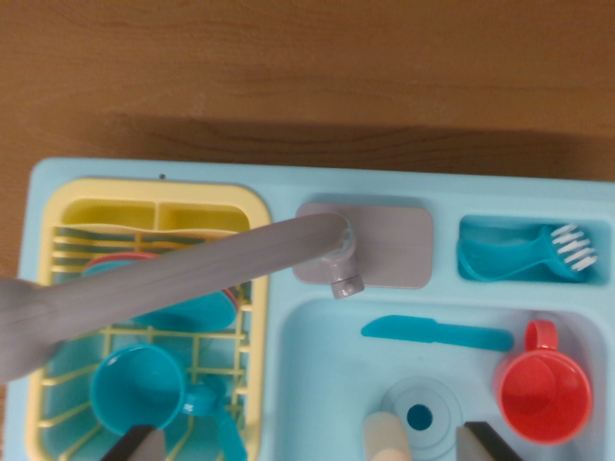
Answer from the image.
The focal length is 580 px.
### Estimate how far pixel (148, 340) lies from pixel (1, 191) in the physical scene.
189 millimetres

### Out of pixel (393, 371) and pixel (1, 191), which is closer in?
pixel (393, 371)

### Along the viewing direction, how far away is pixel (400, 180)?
369 millimetres

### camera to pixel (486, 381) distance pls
421 millimetres

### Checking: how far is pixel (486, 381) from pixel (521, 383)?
23 millimetres

